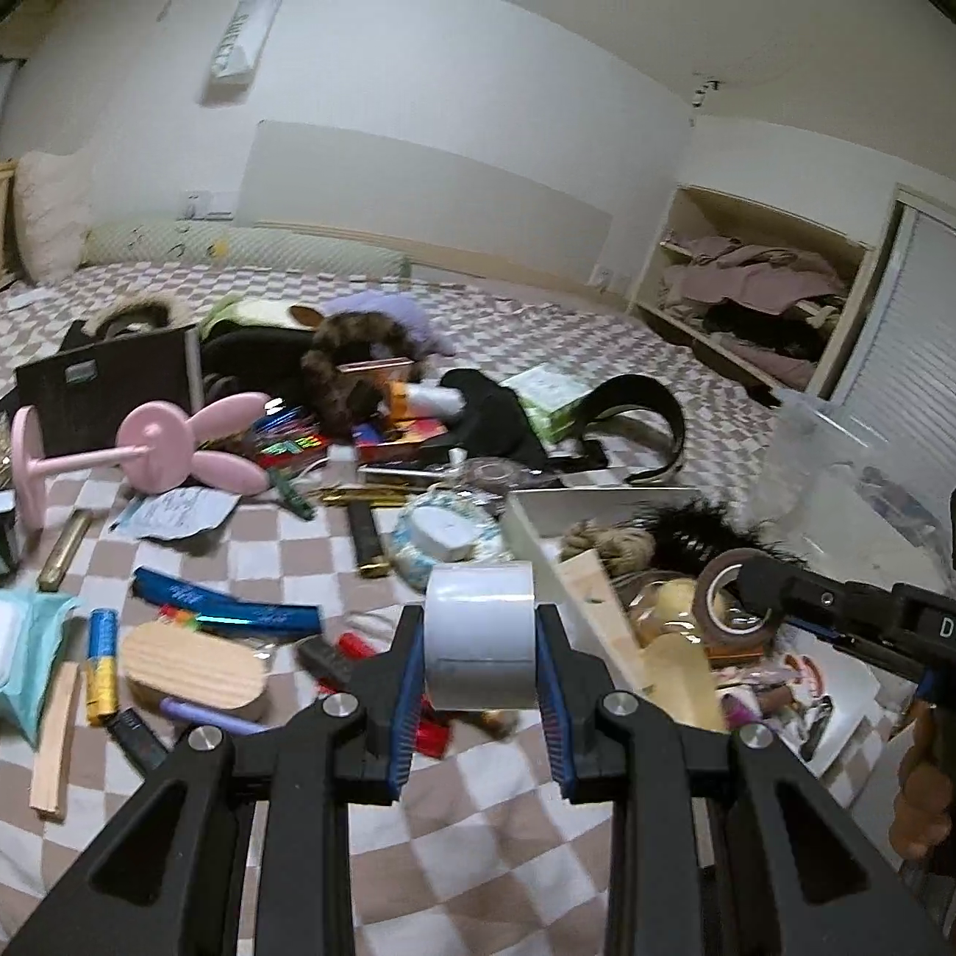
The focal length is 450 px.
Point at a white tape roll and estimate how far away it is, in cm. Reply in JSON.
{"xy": [481, 648], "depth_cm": 10.8}
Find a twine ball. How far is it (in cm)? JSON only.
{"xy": [610, 545], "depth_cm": 35.7}
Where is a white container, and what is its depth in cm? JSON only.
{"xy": [534, 539], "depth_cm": 32.8}
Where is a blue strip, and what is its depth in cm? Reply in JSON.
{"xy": [223, 604], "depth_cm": 24.7}
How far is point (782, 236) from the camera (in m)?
1.044
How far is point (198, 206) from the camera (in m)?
0.829
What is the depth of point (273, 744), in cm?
7.2
